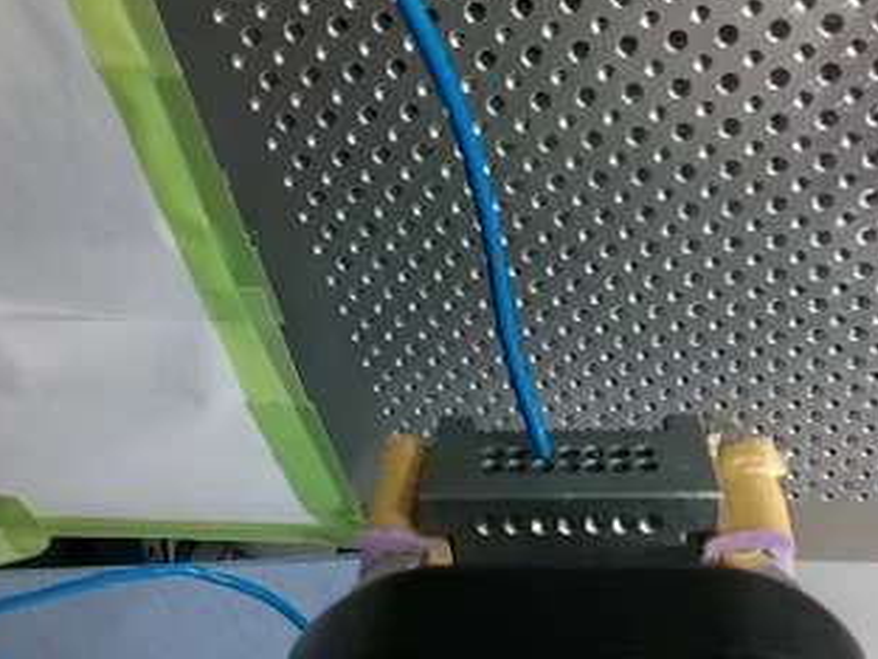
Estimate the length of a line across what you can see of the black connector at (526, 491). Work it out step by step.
True size ~ 3.9 cm
Endpoints: (420, 493), (715, 489)
Size in pixels = sqrt((715 - 420)**2 + (493 - 489)**2) = 295 px
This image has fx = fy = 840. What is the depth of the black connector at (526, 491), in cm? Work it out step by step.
Distance from the camera = focal length * true size / size in pixels = 840 * 3.9 / 295 = 11.1 cm
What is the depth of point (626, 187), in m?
0.393
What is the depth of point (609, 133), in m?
0.376
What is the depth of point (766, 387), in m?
0.465
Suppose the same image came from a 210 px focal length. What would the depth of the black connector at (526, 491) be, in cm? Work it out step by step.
Distance from the camera = focal length * true size / size in pixels = 210 * 3.9 / 295 = 2.8 cm
